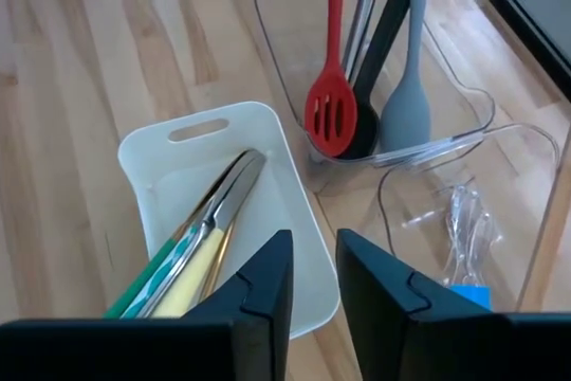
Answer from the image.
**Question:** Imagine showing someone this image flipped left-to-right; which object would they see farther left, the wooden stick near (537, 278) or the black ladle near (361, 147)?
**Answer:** The wooden stick.

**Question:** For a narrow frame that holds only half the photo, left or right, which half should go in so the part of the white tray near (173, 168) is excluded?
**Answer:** Right.

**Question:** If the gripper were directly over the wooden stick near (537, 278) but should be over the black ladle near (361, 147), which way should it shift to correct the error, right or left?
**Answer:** Left.

